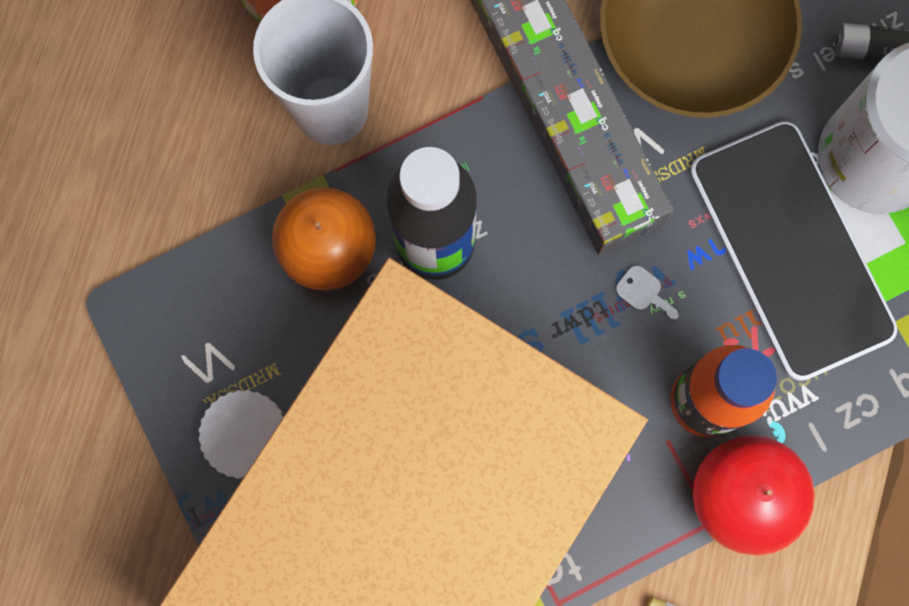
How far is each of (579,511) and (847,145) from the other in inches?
10.45

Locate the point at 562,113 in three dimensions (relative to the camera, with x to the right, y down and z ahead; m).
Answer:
(0.064, -0.113, 0.812)

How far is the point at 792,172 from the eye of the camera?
835 millimetres

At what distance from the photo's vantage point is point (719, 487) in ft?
2.48

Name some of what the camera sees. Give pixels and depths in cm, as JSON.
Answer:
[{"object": "battery", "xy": [868, 41], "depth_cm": 83.7}, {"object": "bottle", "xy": [724, 390], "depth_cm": 70.1}]

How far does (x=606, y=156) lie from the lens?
0.81 meters

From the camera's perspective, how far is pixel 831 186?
834 mm

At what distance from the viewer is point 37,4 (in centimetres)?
86.8

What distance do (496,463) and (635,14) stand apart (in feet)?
1.02

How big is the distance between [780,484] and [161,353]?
0.37 metres

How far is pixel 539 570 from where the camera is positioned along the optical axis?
2.346 ft

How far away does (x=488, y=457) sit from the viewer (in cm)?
72.6

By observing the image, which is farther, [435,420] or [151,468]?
[151,468]

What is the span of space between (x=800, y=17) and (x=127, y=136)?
42.3cm

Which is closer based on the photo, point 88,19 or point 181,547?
point 181,547

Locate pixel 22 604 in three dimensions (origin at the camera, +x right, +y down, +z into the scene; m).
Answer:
(-0.256, 0.179, 0.803)

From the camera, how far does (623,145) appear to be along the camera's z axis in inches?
31.84

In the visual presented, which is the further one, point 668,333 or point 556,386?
point 668,333
